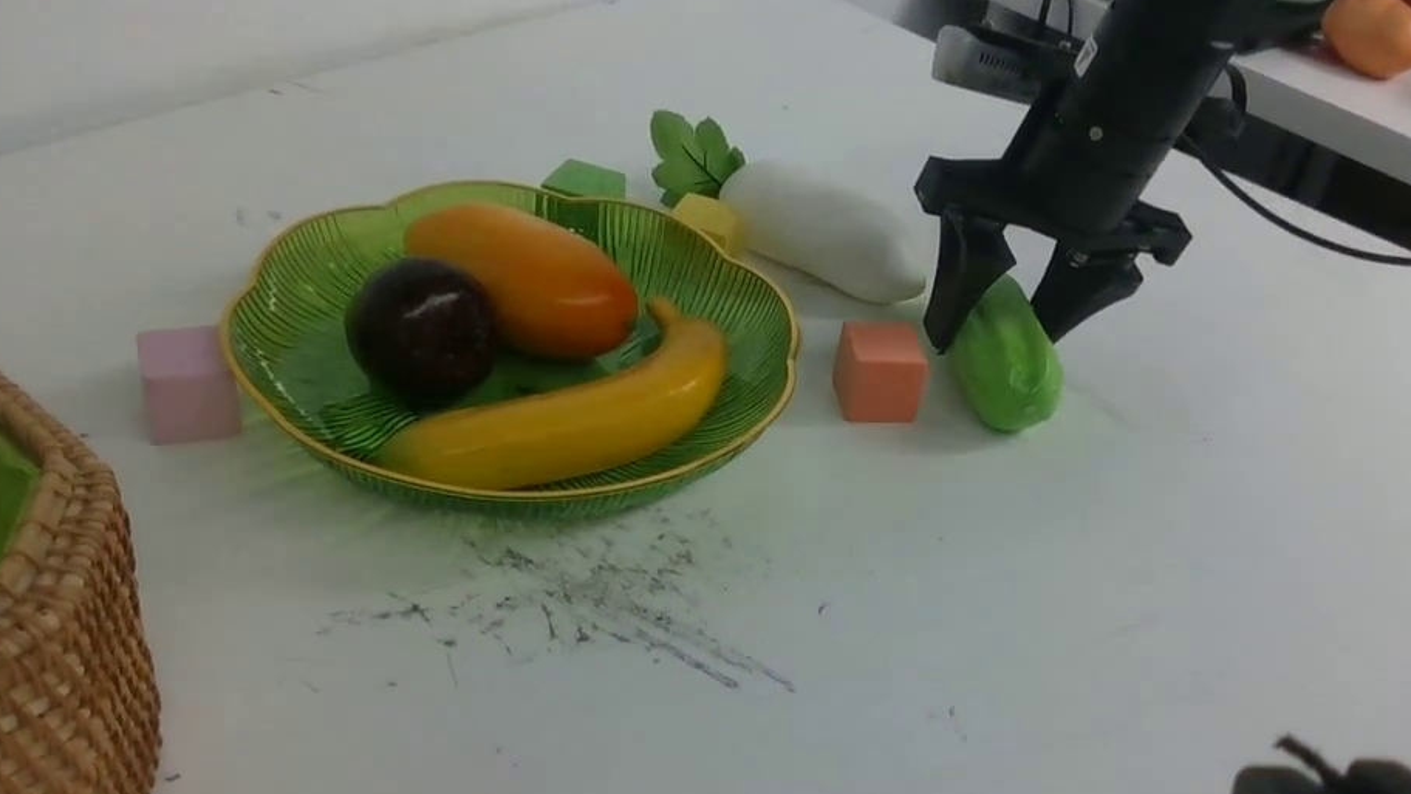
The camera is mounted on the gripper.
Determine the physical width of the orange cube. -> 42 millimeters
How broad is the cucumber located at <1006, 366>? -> 45 millimeters
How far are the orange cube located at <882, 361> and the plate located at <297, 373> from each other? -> 249 millimeters
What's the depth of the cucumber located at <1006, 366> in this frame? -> 625 millimeters
